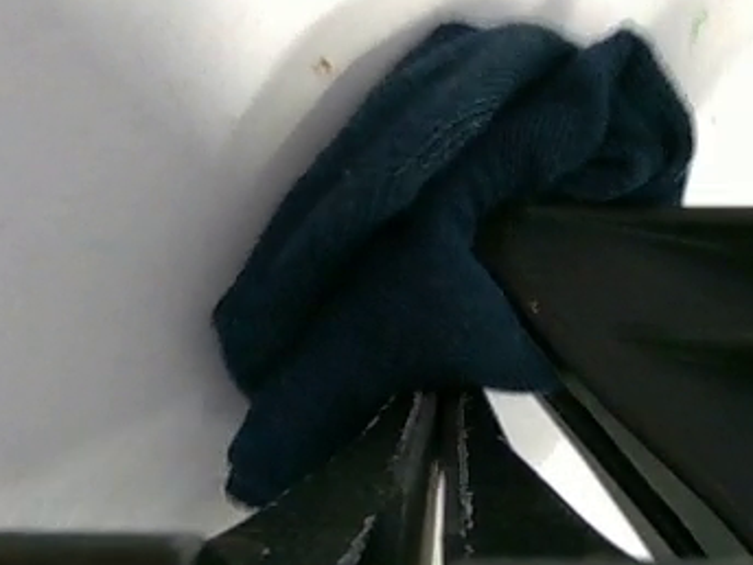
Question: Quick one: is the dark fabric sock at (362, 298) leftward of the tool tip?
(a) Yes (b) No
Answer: (a) Yes

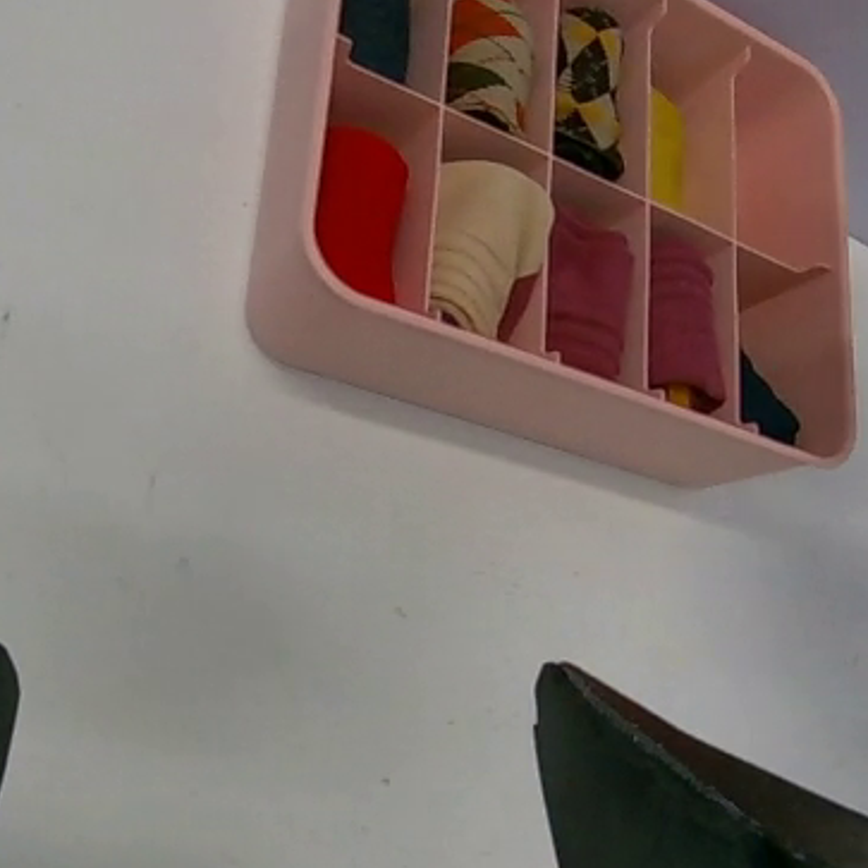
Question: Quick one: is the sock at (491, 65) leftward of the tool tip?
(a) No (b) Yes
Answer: (a) No

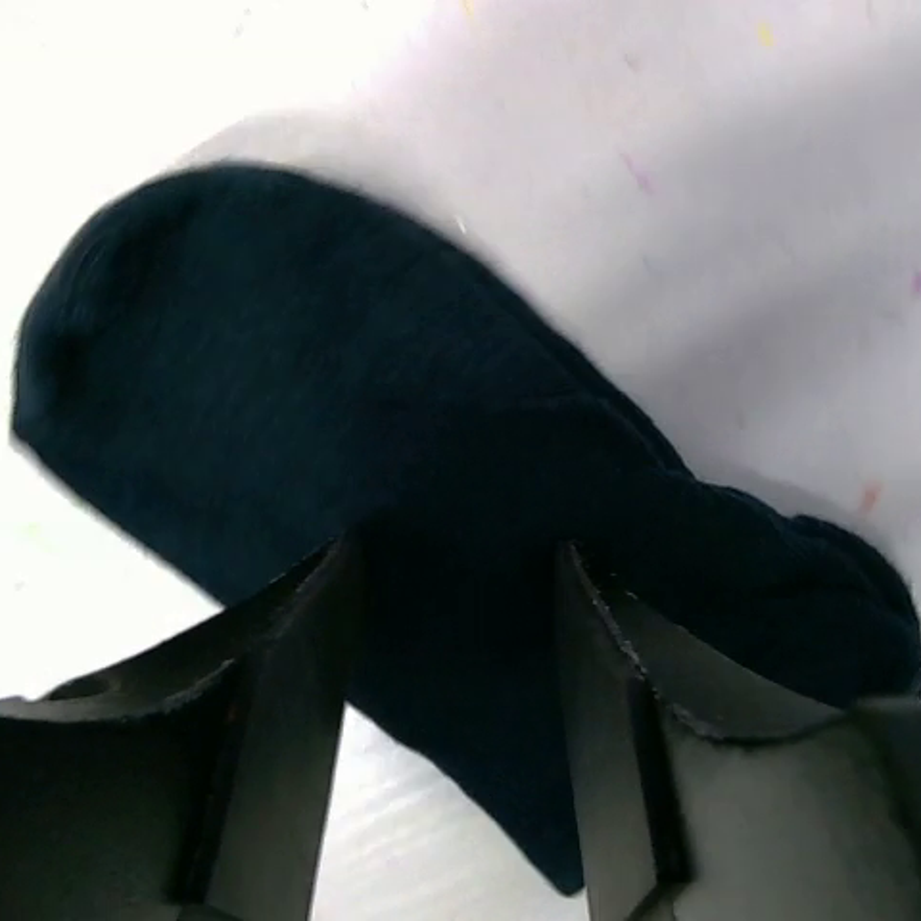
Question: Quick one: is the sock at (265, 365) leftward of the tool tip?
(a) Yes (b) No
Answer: (a) Yes

